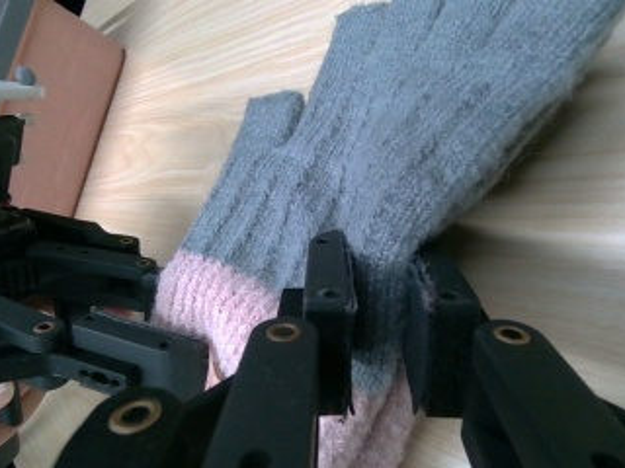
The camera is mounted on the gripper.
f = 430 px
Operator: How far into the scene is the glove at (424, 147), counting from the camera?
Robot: The glove at (424, 147) sits about 92 mm away.
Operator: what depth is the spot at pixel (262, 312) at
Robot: Its depth is about 106 mm.
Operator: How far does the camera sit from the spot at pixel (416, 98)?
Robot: Roughly 99 mm.
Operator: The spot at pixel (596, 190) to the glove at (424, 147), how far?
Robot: Around 44 mm.
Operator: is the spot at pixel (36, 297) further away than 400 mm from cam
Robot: No
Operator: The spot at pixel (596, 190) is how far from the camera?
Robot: Roughly 98 mm.
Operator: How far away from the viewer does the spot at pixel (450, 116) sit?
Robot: Somewhere near 91 mm.
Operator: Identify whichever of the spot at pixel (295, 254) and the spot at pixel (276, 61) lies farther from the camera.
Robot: The farther one is the spot at pixel (276, 61).
